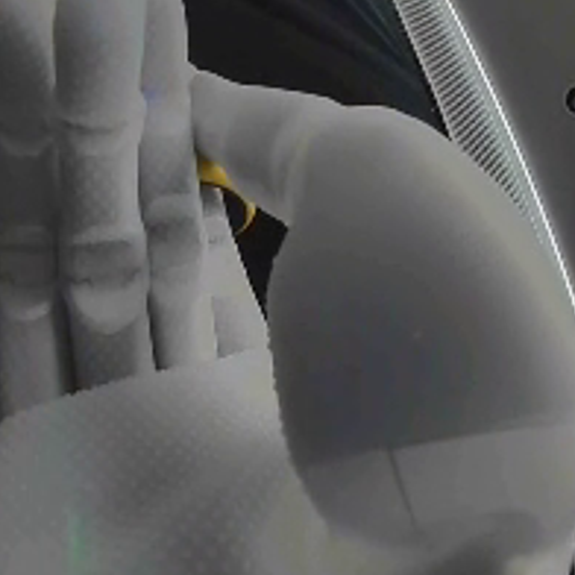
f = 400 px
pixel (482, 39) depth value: 50.6 in
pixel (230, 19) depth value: 30.4 in
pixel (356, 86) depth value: 41.9 in
